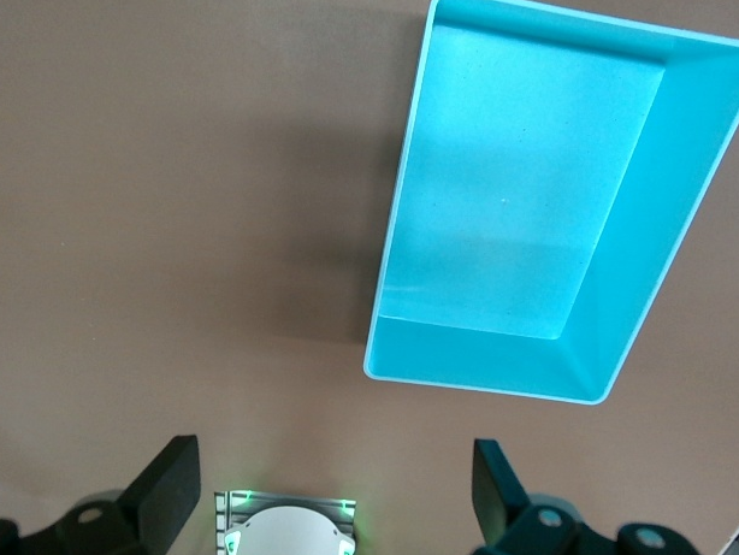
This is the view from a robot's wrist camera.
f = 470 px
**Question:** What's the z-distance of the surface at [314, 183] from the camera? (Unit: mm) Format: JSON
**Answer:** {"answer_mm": 455}

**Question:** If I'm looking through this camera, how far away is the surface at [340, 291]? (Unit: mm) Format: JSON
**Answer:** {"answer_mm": 507}

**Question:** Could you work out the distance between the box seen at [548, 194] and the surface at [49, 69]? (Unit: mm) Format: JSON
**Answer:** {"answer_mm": 474}

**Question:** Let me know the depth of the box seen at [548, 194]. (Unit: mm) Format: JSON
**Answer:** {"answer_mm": 465}

